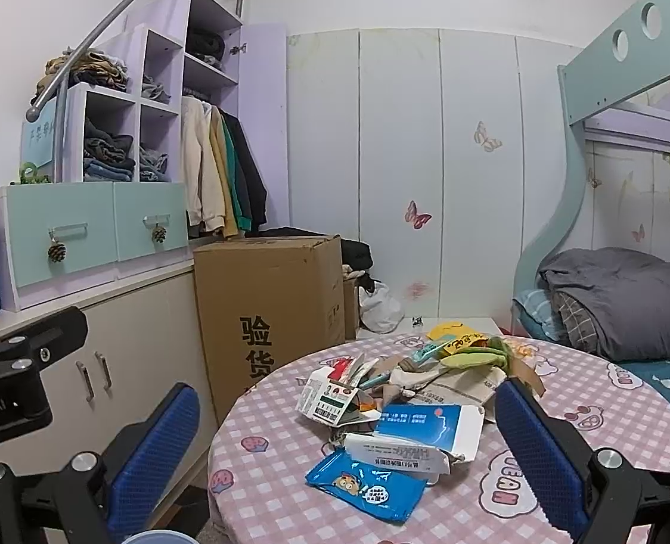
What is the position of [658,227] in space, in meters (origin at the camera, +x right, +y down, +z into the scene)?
(1.724, -0.251, 1.380)

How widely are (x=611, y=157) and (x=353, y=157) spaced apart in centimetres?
133.8

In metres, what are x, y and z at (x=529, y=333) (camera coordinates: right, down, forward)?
(0.849, 0.266, 1.431)

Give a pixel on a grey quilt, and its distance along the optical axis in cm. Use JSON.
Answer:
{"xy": [643, 305], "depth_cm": 92.1}

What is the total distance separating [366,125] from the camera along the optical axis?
5.492 ft

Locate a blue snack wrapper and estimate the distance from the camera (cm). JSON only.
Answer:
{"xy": [366, 488], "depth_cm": 27.5}

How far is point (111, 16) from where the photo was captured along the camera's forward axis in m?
0.802

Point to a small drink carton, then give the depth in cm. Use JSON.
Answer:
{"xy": [326, 398], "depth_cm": 37.1}

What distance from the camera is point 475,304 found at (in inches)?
67.53

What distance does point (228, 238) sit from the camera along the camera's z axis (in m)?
1.424

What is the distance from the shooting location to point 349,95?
1663 mm

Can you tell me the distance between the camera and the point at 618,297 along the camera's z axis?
0.983 m

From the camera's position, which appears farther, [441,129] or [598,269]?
[441,129]

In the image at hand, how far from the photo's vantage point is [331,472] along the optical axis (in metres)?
0.293

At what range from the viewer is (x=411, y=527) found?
0.229 metres

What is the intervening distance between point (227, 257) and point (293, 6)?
4.925 feet

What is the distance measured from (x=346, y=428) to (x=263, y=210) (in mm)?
1325

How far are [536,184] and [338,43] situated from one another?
47.84 inches

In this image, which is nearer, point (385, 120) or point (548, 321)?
point (548, 321)

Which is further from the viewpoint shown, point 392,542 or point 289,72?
point 289,72
